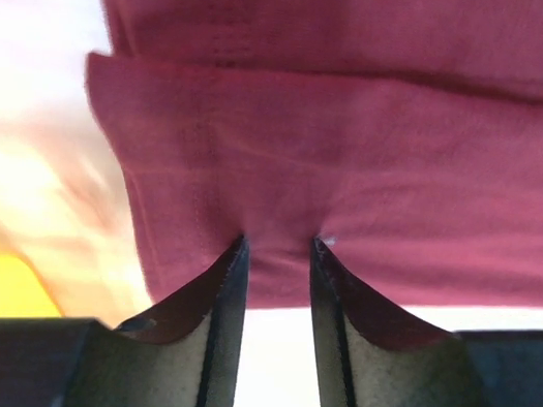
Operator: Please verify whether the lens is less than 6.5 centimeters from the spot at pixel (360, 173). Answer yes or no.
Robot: no
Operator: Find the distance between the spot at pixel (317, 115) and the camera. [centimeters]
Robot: 11 centimeters
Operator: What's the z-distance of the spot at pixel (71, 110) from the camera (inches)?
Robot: 4 inches
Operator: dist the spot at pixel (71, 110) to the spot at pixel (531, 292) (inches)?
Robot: 7 inches
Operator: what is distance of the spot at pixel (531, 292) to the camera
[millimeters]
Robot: 172 millimeters
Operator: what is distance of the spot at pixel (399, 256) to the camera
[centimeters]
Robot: 15 centimeters
